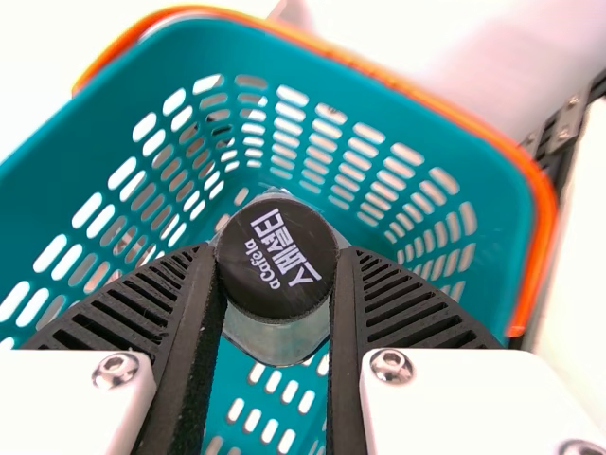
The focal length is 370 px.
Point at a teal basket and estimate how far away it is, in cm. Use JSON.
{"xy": [215, 113], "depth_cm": 31.2}
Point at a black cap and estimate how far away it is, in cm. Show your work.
Position in the image: (276, 246)
Edge pixels: (276, 197), (276, 320)
Size in the image = 320 − 197 = 123 px
True size ≈ 4.0 cm
Distance = focal length × true size / size in the image = 370 × 4.0 / 123 = 12.0 cm
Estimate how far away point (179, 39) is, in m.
0.240
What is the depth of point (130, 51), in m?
0.217
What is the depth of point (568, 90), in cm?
49.0
